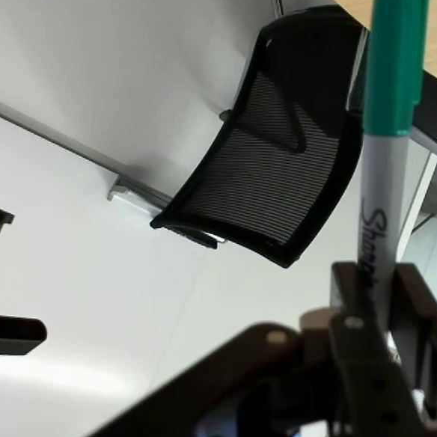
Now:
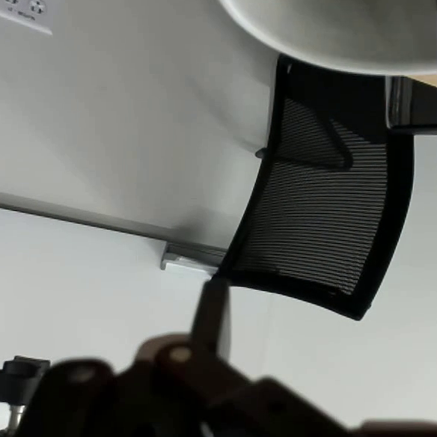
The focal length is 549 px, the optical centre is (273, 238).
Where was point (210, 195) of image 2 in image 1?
[167, 144]
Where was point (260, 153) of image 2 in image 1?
[223, 115]
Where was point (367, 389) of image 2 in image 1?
hidden
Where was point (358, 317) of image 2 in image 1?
[286, 265]
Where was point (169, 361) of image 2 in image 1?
on the gripper
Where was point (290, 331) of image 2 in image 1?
[215, 291]
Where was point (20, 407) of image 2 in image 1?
out of view
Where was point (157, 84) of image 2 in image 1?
[141, 25]
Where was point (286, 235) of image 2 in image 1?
[235, 190]
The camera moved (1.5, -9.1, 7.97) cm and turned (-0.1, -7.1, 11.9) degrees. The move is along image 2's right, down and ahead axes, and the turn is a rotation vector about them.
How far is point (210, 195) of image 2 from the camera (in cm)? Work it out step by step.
In image 1: (167, 144)
Lens distortion: small
With the camera's turn undone = (167, 144) rotated by (0.1, 7.1, -11.9) degrees = (219, 161)
Shift in y = 161 - 195 = -34 px
Pixels from centre = 161 - 238 = -77 px
Depth = (focal length * move down - pixels from centre * move ahead) / shift = (549 * (-9.1) - (-77) * 7.97) / (-34) = (-4995.9 - (-613.69)) / (-34) = -4382.21 / (-34) = 128.9 cm
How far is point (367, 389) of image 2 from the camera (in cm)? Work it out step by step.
In image 1: hidden, so can't triangulate
Depth: about 157.1 cm
